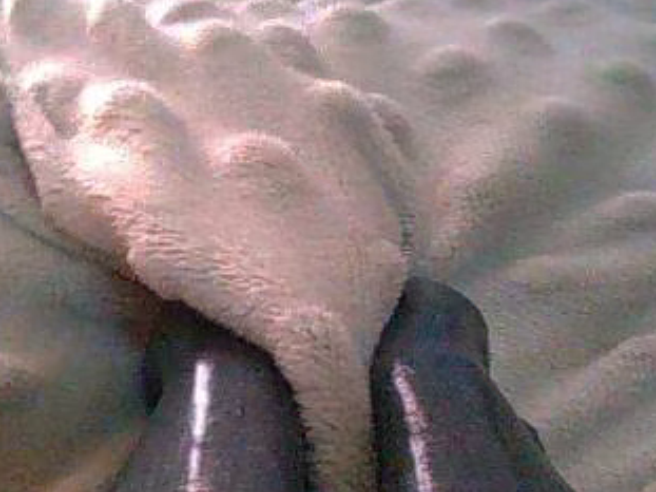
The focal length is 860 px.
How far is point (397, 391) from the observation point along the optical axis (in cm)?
7.2

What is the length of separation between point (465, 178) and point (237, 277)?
47 mm

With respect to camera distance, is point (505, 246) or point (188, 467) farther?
point (505, 246)

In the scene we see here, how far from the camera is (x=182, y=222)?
84mm

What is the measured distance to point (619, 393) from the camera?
0.103m

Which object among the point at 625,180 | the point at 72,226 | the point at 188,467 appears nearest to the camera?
the point at 188,467

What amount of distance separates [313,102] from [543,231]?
3.5 centimetres

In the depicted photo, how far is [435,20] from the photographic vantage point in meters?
0.153

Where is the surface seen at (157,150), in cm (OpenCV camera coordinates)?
(-1.9, -1.1, 9.5)

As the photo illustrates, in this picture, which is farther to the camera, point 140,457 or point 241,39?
point 241,39

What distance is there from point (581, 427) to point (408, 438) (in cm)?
4.0

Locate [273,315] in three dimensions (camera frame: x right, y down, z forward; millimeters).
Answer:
(-5, 6, 74)

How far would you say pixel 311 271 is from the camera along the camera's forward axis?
8.1 cm

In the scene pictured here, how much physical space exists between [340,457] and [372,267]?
22 millimetres

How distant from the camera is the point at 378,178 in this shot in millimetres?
108

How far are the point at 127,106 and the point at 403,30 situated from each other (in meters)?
0.059

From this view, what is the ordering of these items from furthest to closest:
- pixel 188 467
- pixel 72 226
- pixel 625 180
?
pixel 625 180, pixel 72 226, pixel 188 467

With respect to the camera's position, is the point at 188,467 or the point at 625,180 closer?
the point at 188,467

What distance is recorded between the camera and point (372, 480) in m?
0.070

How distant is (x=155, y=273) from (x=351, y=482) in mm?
28

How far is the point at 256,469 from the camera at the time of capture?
0.205ft

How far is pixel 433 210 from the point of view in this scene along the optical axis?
0.371 feet

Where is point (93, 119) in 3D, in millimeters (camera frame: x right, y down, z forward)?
(-28, -15, 101)
